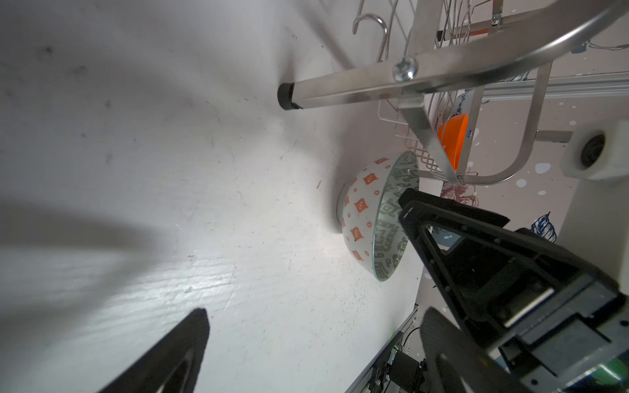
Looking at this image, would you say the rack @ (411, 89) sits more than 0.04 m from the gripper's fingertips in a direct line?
yes
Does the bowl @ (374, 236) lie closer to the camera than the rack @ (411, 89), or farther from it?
farther
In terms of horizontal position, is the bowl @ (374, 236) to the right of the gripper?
yes
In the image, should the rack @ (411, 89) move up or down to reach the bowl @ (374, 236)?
down
